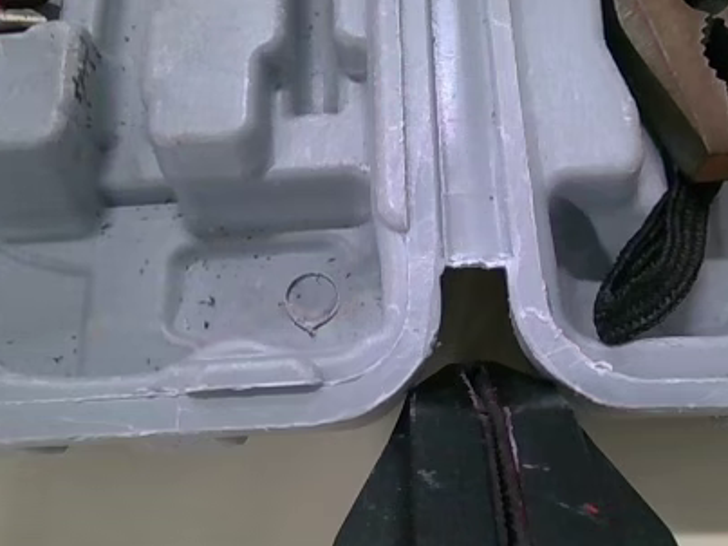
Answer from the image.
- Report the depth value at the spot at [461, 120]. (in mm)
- 92 mm
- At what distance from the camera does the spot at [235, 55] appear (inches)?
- 4.0 in
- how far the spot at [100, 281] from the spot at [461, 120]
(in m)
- 0.060 m
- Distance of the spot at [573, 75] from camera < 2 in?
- no
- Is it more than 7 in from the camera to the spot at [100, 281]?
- no
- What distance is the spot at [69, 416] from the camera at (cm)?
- 8.4 cm
